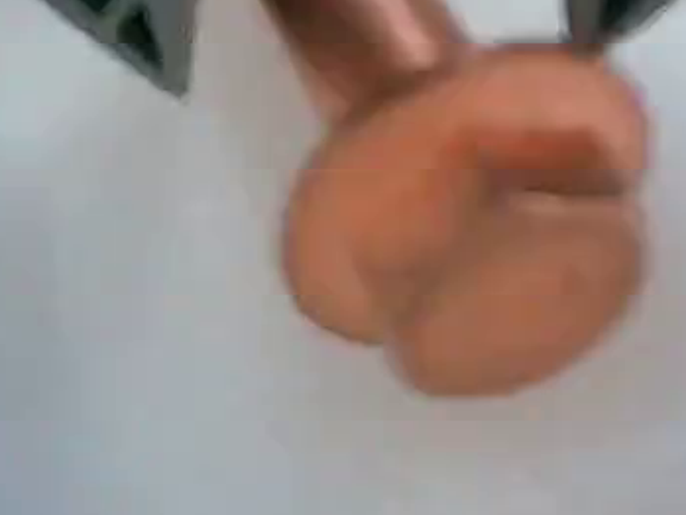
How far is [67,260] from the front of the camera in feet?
0.47

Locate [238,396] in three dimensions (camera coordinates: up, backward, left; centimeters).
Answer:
(-2.5, -15.7, 1.9)

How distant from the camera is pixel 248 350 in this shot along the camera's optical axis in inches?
6.05

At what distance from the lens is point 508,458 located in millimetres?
171

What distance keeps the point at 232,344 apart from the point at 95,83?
5.0 cm

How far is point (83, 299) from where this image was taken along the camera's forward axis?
0.477ft

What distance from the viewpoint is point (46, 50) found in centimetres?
12.8

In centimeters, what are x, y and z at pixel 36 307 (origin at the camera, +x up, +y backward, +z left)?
(-0.8, -14.4, 5.1)

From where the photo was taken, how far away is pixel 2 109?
0.428ft

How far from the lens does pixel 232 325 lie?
0.15 metres

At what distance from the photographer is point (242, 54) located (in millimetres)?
132

